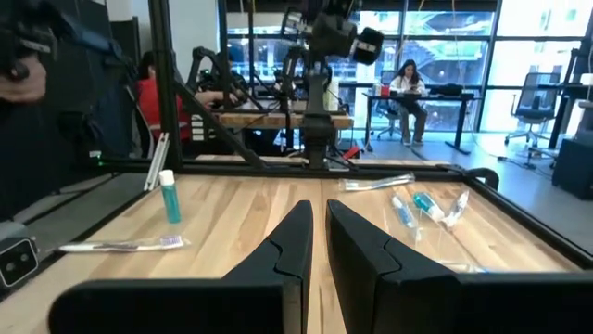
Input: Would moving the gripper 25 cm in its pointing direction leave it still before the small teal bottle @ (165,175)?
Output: yes
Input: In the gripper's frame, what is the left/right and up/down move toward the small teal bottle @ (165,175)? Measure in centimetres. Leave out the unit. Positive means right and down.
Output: -22.3, 13.5
